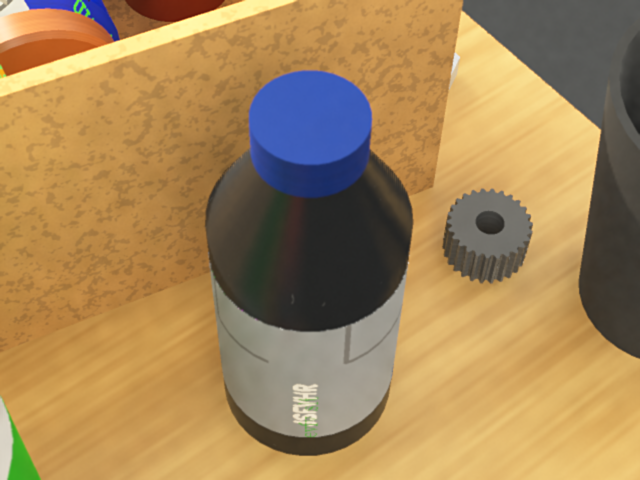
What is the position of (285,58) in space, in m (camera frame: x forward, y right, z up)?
(0.340, -0.010, 0.054)

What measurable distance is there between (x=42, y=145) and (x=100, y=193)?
0.107ft

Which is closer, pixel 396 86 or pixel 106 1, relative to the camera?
pixel 396 86

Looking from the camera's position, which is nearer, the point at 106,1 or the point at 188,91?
the point at 188,91

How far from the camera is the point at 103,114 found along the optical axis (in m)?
0.324

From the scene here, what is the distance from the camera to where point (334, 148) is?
0.270 m

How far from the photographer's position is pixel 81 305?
393 millimetres

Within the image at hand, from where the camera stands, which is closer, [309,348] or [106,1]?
[309,348]

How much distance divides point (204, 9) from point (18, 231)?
168mm

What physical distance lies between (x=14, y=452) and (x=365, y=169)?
0.109 metres

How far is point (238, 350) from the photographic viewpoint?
33.2cm

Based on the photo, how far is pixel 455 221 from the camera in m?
0.407

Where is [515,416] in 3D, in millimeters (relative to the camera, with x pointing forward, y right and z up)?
(383, 66, -59)

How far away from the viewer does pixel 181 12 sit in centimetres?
47.6

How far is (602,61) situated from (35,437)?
139.2 cm

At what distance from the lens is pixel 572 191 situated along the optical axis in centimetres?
43.7

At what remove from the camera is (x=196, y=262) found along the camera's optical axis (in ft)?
1.327

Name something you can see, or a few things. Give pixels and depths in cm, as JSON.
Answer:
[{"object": "bottle", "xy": [308, 267], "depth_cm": 28.9}]
